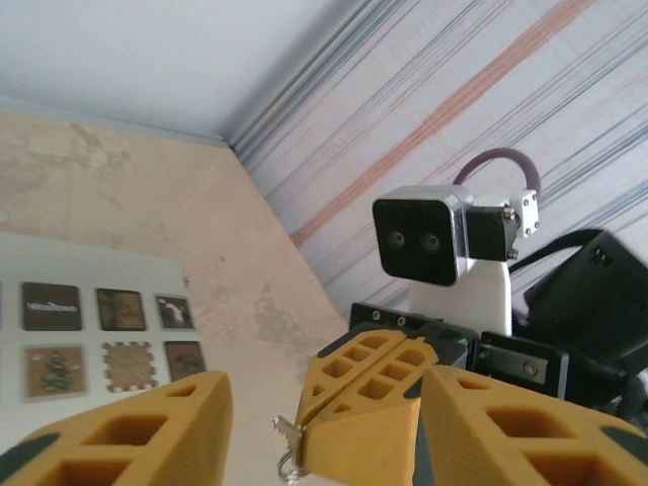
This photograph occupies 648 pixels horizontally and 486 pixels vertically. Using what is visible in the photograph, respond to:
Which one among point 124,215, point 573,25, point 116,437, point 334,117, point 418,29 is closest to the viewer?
point 116,437

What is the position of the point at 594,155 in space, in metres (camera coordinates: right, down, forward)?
(0.444, -0.137, 0.630)

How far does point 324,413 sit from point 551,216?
66.8 cm

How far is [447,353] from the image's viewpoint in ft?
0.502

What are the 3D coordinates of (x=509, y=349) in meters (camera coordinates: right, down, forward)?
(0.083, 0.048, 0.171)

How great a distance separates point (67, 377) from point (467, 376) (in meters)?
0.279

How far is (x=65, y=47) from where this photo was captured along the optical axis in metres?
0.550

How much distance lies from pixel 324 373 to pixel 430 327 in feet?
0.180

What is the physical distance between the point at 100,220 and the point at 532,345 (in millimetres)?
476

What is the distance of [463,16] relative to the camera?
691mm

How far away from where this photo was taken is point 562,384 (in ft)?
0.521

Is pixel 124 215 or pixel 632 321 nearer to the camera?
pixel 632 321

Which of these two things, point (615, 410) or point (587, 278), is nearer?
point (587, 278)

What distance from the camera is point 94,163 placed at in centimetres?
52.5

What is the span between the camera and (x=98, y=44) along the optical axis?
57.5cm

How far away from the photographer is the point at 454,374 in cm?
8.4

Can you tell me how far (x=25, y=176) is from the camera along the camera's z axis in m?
0.434

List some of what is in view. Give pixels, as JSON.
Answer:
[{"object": "small metal ring", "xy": [292, 472]}]
